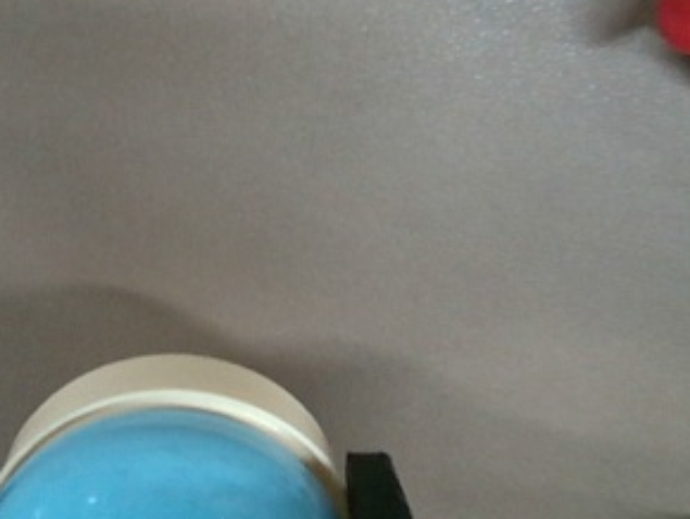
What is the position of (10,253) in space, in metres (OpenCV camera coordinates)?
(-0.069, -0.001, 0.184)

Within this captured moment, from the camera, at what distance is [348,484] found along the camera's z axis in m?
0.15

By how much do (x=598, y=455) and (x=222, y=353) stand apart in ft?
0.27

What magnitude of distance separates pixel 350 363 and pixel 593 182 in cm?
6.2

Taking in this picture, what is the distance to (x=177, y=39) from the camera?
175mm

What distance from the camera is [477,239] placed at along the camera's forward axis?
193mm

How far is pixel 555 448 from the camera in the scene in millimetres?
208

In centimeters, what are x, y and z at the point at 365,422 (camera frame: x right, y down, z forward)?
(0.4, 3.4, 20.2)

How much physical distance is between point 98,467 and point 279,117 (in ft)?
0.27

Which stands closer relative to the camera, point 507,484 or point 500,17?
point 500,17

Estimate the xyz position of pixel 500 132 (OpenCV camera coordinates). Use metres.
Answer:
(0.031, -0.026, 0.187)

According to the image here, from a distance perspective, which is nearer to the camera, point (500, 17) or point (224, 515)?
point (224, 515)

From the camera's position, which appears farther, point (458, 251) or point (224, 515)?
point (458, 251)

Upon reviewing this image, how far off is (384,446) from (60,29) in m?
0.11

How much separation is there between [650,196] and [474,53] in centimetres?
4.7

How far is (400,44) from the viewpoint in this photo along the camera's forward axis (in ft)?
0.59

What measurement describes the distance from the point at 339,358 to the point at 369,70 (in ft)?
0.20

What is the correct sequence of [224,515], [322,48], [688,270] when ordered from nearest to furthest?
1. [224,515]
2. [322,48]
3. [688,270]

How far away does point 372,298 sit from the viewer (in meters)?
0.19

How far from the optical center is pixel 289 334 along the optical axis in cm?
19.4

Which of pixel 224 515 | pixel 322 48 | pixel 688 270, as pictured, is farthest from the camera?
pixel 688 270

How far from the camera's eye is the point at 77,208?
182 mm

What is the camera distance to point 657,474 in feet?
0.70
